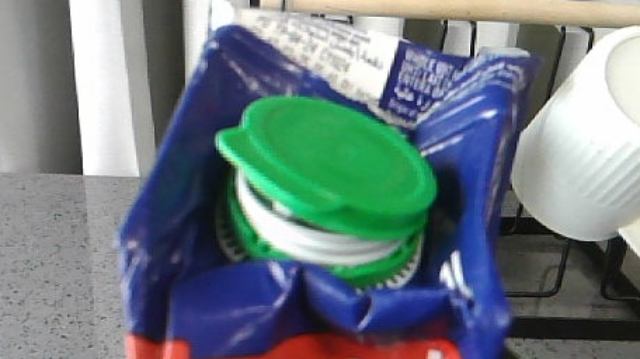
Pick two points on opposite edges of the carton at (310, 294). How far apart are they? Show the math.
Real size ~ 4.2 cm
Endpoints: (123, 277), (508, 312)
Size in pixels = sqrt((508 - 123)**2 + (312 - 277)**2) = 387 px
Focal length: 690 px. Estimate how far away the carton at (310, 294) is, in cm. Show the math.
Distance = focal length * real size / size in pixels = 690 * 4.2 / 387 = 7.5 cm
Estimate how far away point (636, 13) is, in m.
0.371
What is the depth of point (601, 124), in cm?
32.1
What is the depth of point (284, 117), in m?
0.092
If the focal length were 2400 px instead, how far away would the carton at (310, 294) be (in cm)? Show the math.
Distance = focal length * real size / size in pixels = 2400 * 4.2 / 387 = 26.0 cm
